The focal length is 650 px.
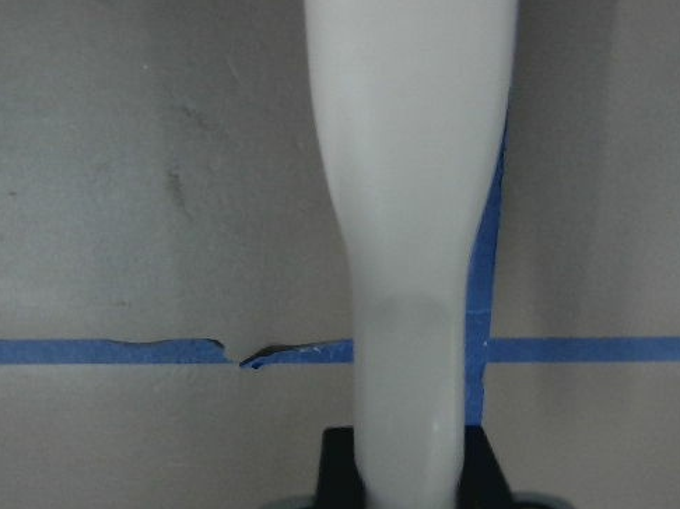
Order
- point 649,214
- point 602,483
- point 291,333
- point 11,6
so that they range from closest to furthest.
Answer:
point 11,6
point 649,214
point 291,333
point 602,483

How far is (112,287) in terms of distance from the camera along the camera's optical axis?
20.9cm

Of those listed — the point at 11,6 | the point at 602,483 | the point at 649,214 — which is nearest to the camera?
the point at 11,6

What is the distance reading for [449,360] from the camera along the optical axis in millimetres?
138

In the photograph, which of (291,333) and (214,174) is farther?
(291,333)

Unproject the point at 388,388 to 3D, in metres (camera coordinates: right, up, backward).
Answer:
(0.010, -0.028, -0.137)

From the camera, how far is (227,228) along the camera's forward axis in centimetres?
19.9

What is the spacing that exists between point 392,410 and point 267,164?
85mm

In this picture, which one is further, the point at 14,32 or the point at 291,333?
the point at 291,333

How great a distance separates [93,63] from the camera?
0.177m

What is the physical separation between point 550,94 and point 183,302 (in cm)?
12.8

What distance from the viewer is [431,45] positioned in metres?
0.123

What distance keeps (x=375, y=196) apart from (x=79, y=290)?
122mm

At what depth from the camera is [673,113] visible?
0.178 metres

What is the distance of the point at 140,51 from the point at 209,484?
6.23 inches

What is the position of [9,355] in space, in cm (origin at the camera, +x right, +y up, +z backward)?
(-11.2, -3.4, -22.2)

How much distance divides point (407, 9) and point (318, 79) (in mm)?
24

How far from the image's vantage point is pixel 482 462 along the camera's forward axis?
139mm

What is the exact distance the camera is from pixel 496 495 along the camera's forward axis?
0.125 meters

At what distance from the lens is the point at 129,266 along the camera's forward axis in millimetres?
205

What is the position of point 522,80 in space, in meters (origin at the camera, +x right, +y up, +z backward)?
(0.050, 0.048, -0.175)

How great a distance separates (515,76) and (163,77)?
3.81 inches

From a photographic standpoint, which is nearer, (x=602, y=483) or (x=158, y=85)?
(x=158, y=85)
